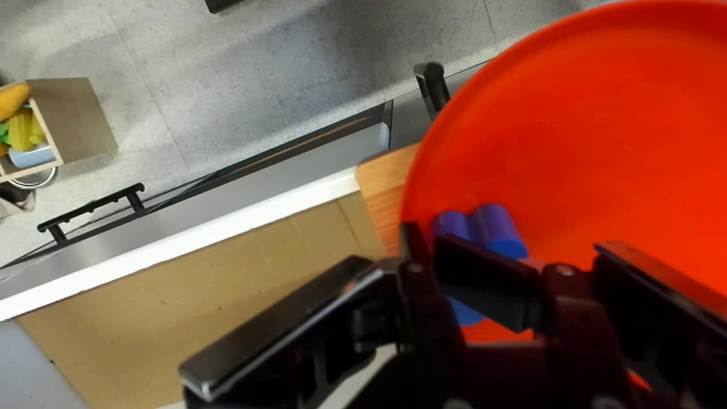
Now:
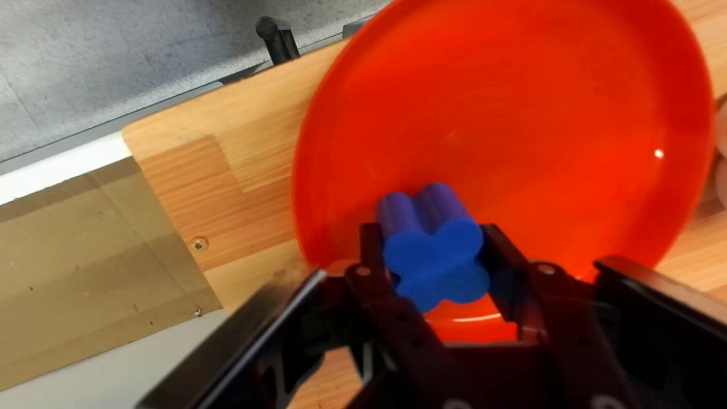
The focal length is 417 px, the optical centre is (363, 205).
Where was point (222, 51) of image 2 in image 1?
[347, 93]
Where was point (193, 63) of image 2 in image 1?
[320, 105]
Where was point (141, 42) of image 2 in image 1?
[276, 88]
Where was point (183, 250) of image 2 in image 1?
hidden
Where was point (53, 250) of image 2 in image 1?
[241, 275]
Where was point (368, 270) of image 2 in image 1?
on the gripper
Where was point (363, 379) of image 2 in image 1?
on the gripper
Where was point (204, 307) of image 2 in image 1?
hidden
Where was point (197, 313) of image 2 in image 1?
hidden
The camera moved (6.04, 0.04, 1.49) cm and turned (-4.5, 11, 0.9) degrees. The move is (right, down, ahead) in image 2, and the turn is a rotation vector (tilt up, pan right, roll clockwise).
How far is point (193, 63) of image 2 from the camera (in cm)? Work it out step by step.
Match in image 1: (320, 105)
Lens distortion: small
With the camera's turn undone = (320, 105) rotated by (4.5, -11, -0.9) degrees = (232, 66)
Shift in x = 232 - 193 = 39 px
Pixels from centre = 232 - 363 = -131 px
Depth = (focal length * move right - pixels from centre * move ahead) / shift = (417 * 6.04 - (-131) * 1.49) / 39 = (2518.68 - (-195.19)) / 39 = 2713.87 / 39 = 69.6 cm
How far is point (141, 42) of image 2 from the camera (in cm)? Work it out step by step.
Match in image 1: (276, 88)
Lens distortion: small
With the camera's turn undone = (276, 88) rotated by (4.5, -11, -0.9) degrees = (182, 45)
Shift in x = 182 - 141 = 41 px
Pixels from centre = 182 - 363 = -181 px
Depth = (focal length * move right - pixels from centre * move ahead) / shift = (417 * 6.04 - (-181) * 1.49) / 41 = (2518.68 - (-269.69)) / 41 = 2788.37 / 41 = 68.0 cm
